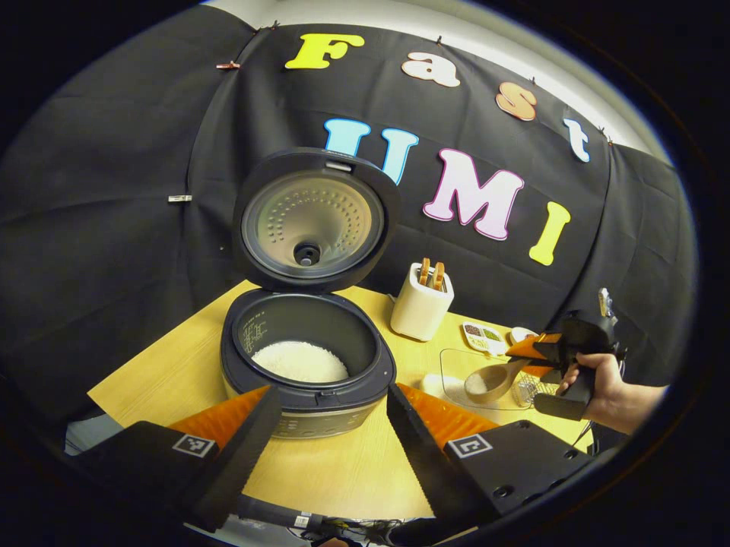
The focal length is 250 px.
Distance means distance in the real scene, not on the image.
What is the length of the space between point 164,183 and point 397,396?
0.959m

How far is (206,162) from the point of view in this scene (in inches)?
27.79

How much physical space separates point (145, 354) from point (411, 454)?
0.471 meters

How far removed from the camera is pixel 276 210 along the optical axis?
0.985 feet

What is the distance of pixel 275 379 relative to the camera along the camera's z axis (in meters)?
0.217

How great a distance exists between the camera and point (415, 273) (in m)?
0.672

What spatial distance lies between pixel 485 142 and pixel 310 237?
83.4 centimetres

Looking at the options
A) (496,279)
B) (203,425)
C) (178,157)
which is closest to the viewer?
(203,425)

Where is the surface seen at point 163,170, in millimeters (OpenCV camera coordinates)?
(-678, -420, 546)

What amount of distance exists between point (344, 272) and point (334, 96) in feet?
2.636

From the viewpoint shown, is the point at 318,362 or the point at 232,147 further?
the point at 232,147

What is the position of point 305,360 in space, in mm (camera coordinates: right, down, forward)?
(-97, 167, 375)

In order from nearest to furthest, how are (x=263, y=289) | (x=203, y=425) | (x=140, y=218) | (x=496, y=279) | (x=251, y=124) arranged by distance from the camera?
(x=203, y=425)
(x=263, y=289)
(x=140, y=218)
(x=251, y=124)
(x=496, y=279)

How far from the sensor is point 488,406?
39.8 cm

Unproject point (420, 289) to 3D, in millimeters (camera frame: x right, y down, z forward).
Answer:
(138, 45, 584)

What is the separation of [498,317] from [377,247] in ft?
2.832

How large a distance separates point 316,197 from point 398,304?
1.411ft

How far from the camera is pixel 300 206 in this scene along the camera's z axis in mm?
309

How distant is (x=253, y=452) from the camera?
0.242 feet

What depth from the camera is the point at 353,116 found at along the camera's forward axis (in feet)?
2.327

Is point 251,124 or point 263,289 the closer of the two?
point 263,289

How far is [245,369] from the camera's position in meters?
0.220

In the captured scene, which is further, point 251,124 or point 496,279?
point 496,279
